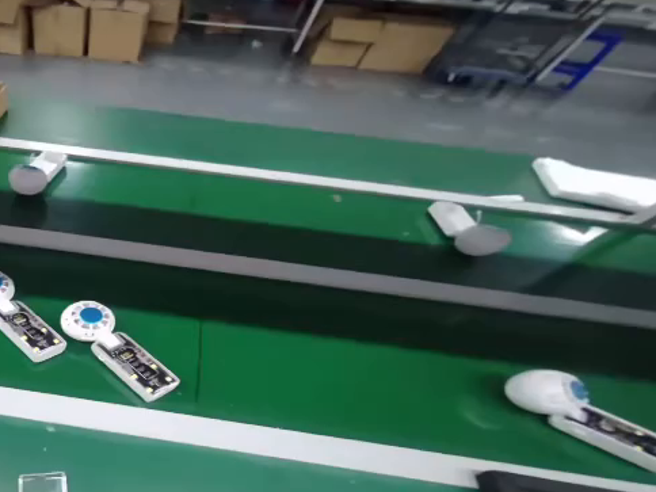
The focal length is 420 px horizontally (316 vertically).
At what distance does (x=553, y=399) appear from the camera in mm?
631

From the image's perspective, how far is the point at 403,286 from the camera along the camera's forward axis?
712mm

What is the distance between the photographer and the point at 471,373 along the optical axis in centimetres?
66.2

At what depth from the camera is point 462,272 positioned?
107.3cm

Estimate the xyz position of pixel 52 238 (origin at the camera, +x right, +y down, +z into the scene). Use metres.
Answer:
(-0.344, -0.035, 0.520)

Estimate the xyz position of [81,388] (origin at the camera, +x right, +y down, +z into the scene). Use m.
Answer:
(-0.245, 0.205, 0.406)

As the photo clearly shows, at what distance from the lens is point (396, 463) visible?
49.4 cm

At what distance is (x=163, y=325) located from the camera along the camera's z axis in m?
0.527

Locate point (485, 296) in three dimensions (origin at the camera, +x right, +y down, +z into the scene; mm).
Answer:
(190, 98, 748)

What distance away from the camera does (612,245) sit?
1253 millimetres

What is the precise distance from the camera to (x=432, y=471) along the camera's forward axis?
1.644 ft

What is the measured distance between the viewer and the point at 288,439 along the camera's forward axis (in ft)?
1.506

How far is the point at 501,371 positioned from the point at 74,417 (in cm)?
54.6

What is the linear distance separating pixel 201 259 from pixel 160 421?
12.03 inches
